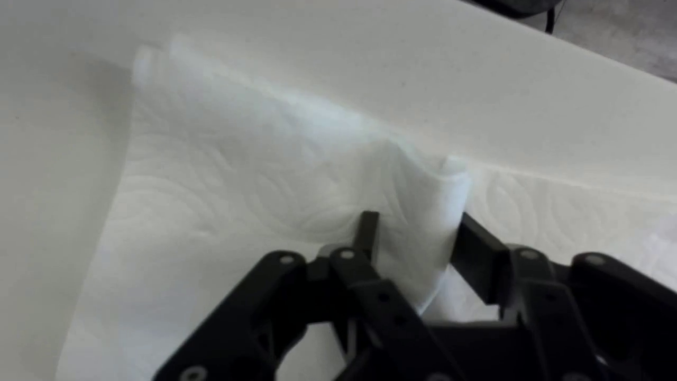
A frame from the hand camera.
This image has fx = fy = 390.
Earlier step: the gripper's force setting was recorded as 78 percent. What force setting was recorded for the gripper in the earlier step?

The recorded force setting was 78 percent.

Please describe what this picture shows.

The picture shows a black robotic gripper above a white, embossed sheet resembling a paper towel, part of which is raised in a fold, on a pale surface.

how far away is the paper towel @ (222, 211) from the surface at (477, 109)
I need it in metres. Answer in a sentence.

It's about 0.115 m.

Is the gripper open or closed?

The gripper is open, with its fingers apart on either side of the folded white material.

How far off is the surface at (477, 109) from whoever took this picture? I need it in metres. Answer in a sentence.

I'd estimate 0.158 m.

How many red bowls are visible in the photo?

There are no red bowls visible in the photo.

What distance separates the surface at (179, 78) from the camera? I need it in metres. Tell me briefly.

0.155 m or so.

